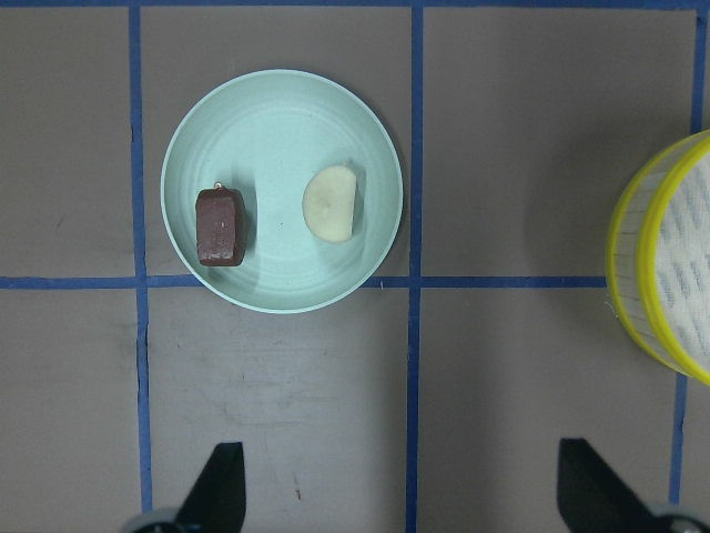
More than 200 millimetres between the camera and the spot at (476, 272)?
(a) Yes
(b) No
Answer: a
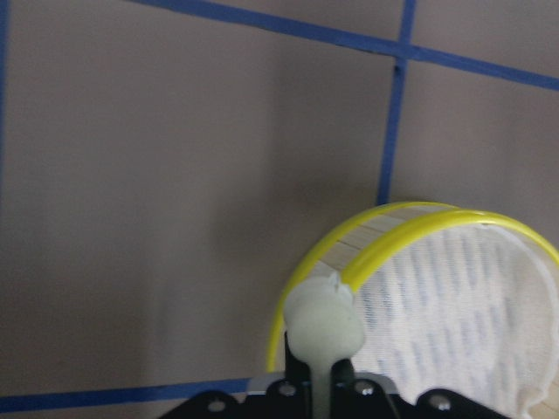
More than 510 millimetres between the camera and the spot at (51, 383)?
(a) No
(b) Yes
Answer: a
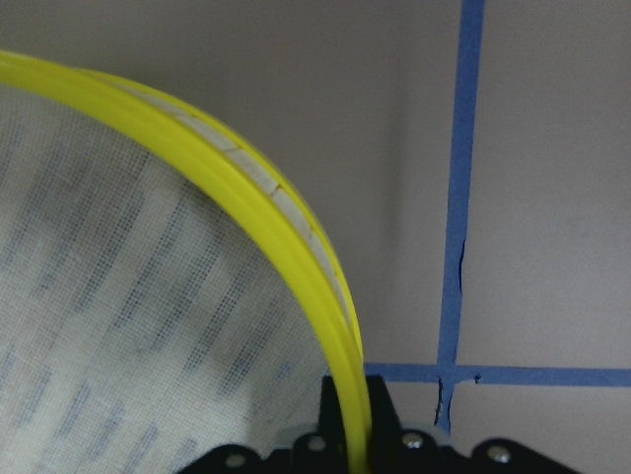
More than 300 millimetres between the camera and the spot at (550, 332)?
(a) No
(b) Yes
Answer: a
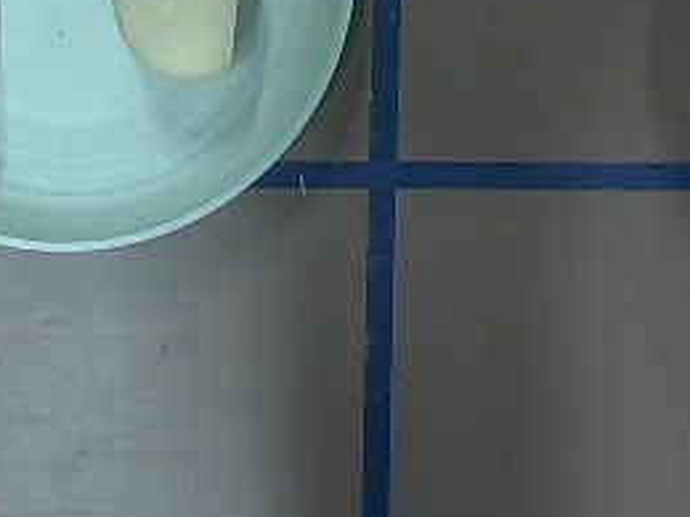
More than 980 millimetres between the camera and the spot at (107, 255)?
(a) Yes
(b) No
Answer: b
